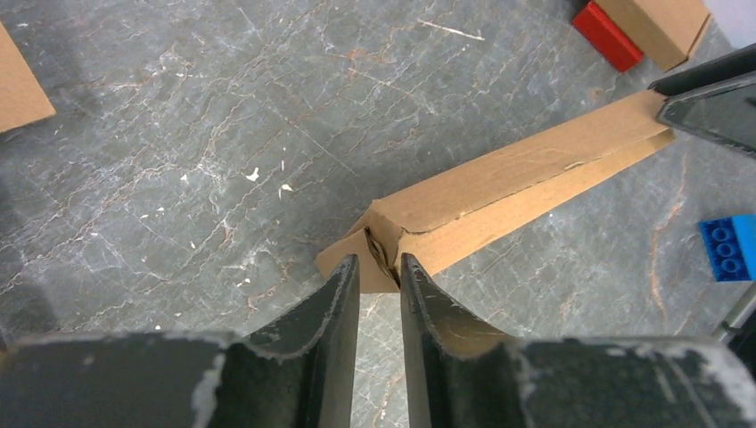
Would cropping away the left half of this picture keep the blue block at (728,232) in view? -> yes
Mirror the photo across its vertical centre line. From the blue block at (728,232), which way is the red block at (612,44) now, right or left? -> right
